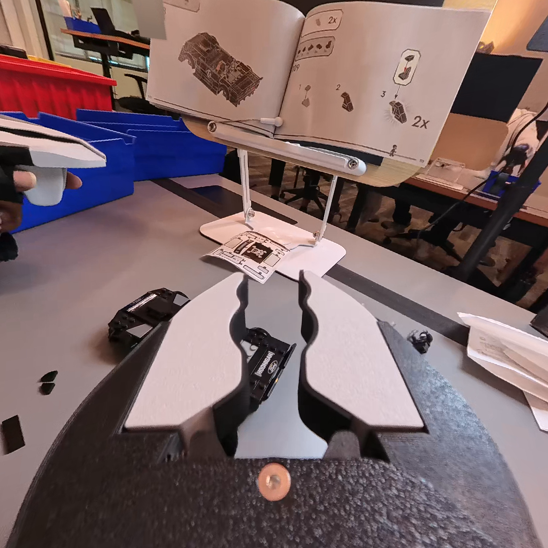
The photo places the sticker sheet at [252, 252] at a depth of forty-one centimetres.
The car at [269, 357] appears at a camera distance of twenty-three centimetres.
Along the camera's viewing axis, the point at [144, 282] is thirty-three centimetres out.
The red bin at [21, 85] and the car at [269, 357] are eighty-two centimetres apart.
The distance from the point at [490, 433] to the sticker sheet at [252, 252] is thirty-four centimetres.
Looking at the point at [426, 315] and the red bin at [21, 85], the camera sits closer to the point at [426, 315].
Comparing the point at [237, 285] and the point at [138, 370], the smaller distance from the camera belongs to the point at [138, 370].
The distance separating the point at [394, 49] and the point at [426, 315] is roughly thirty-one centimetres.
